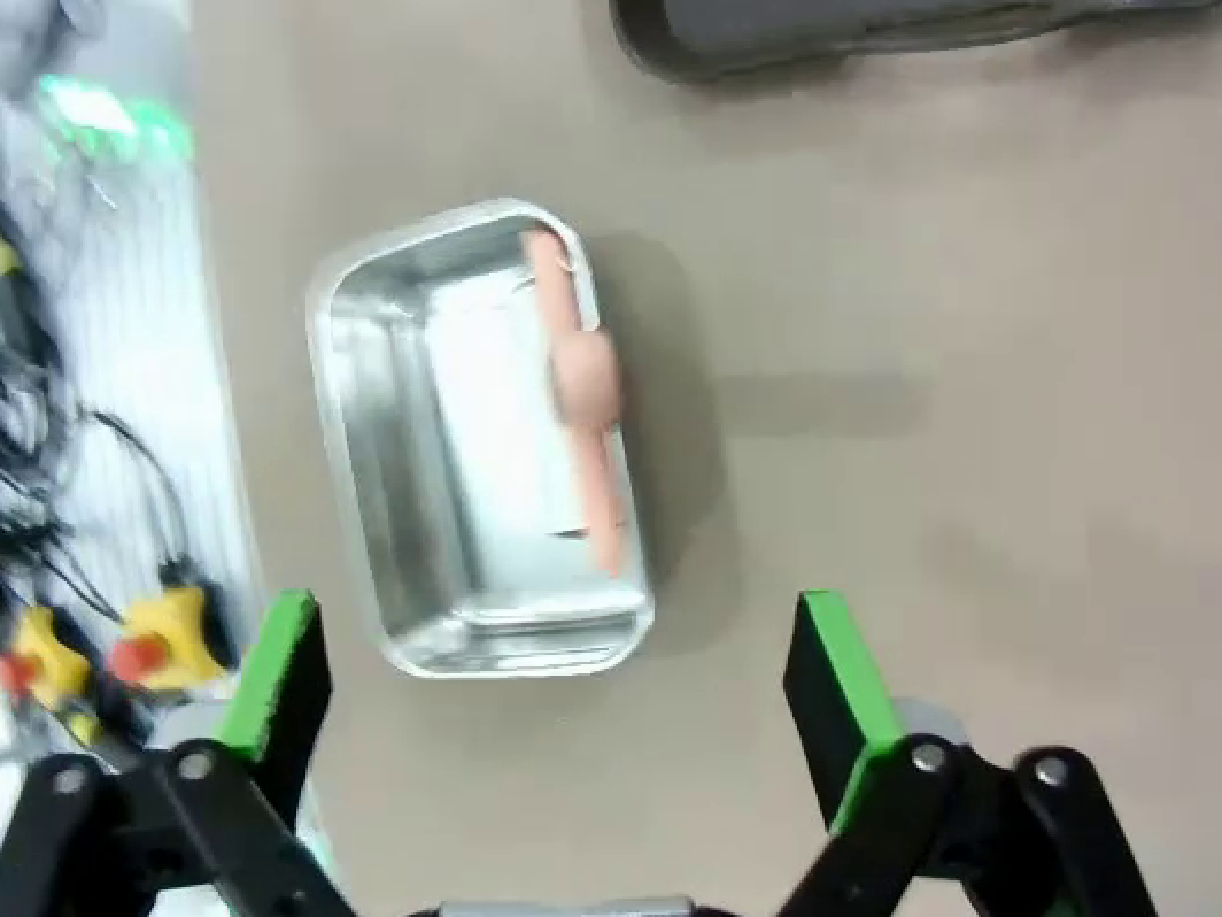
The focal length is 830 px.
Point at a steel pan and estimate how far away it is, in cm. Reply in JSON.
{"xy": [483, 442], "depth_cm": 39.0}
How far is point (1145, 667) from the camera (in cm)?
28.3
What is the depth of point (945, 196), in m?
0.313
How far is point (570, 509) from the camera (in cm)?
32.7
